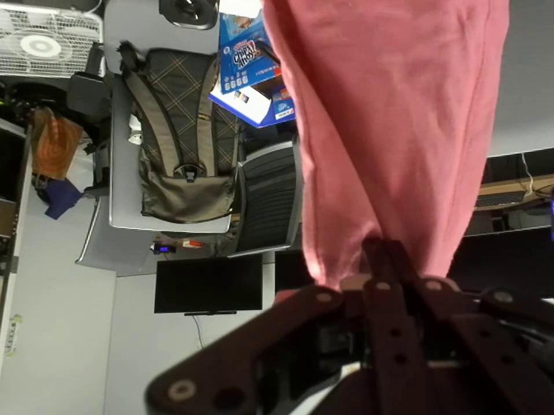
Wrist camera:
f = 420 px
Q1. Quick one: the point at column 125, row 271 or the blue pack near column 247, row 52, which is farther out from the camera?
Options: the point at column 125, row 271 | the blue pack near column 247, row 52
A1. the point at column 125, row 271

Q2. depth of the point at column 280, row 141
Options: 118cm | 222cm | 419cm
A2. 222cm

Q3. Tell me how far into the scene the point at column 371, row 382 sits, measured from the camera.
Options: 9cm | 5cm | 1cm | 3cm
A3. 9cm

